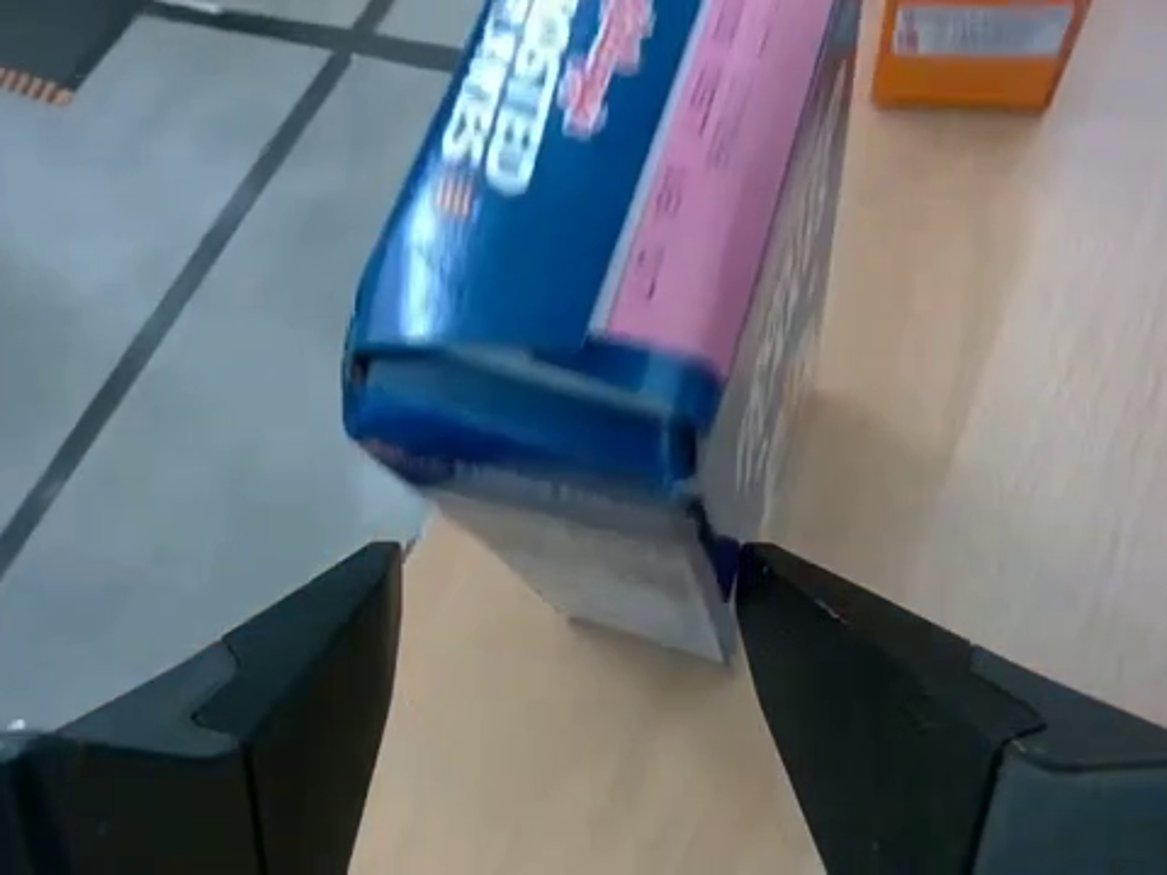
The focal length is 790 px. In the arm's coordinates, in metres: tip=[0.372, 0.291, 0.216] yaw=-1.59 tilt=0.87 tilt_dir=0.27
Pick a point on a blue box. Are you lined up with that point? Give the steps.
Blue box: pixel (601, 290)
Where the gripper would land, going straight down: (581, 581)
Offset right in the image: about 0.015 m
Offset up in the image: about 0.011 m
Image right, in the arm's axes = (cos(yaw), sin(yaw)) = (cos(-1.59), sin(-1.59)) = (-0.019, -1.000)
Image up, in the arm's axes = (-sin(yaw), cos(yaw)) = (1.000, -0.019)
Move = offset right * image right + offset up * image up = 0.015 * (-0.019, -1.000) + 0.011 * (1.000, -0.019) = (0.011, -0.015) m
Target = tip + move = (0.372, 0.291) + (0.011, -0.015) = (0.383, 0.276) m
Length of the move = sqrt(0.011^2 + (-0.015)^2) = 0.019 m
Lined up (within 0.02 m)? 0.019 < 0.02, so yes
